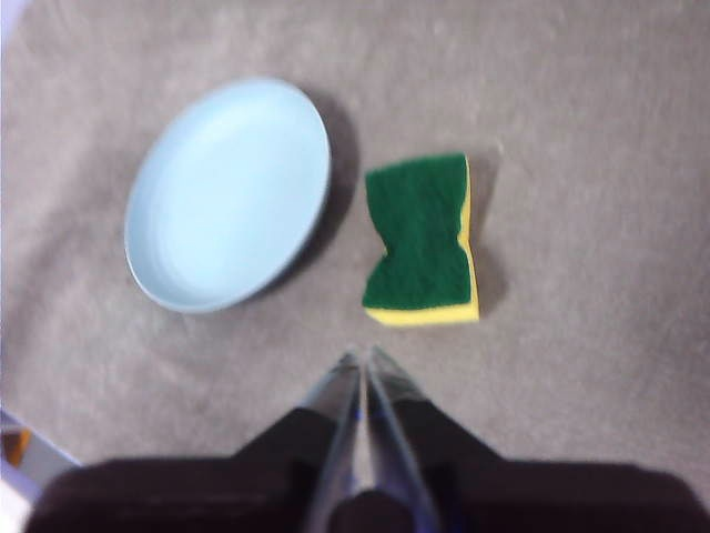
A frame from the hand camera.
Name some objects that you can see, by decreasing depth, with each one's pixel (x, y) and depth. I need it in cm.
light blue plate: [234, 188], 42.3 cm
green and yellow sponge: [419, 209], 30.6 cm

